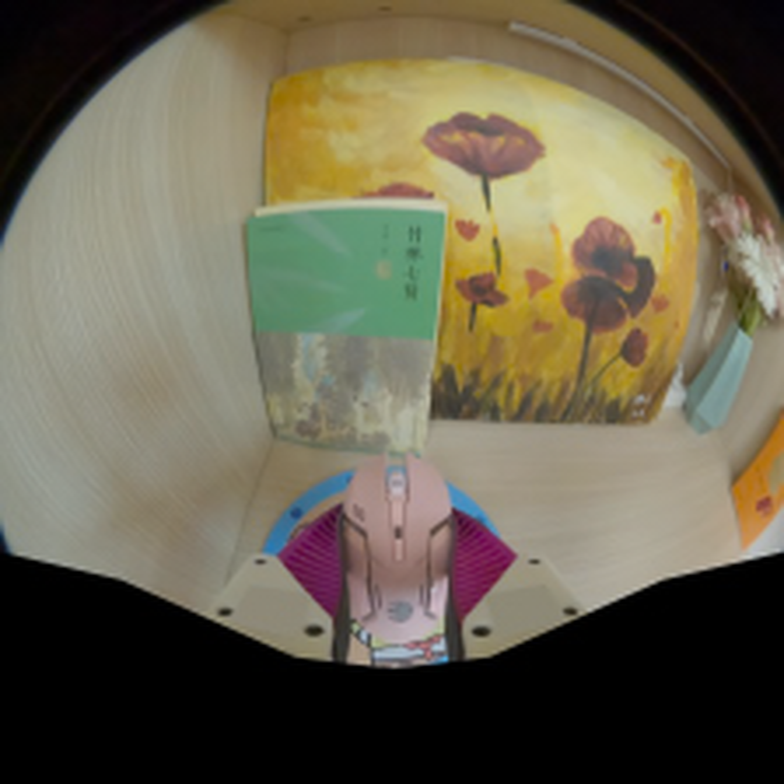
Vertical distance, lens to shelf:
0.267 m.
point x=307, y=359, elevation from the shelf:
0.102 m.
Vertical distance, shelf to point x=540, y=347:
0.101 m.
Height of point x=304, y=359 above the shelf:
0.102 m.
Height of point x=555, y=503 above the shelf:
0.000 m.
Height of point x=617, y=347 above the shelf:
0.112 m.
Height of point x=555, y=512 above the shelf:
0.000 m.
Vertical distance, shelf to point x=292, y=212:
0.232 m.
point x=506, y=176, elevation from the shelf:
0.262 m.
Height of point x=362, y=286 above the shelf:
0.168 m.
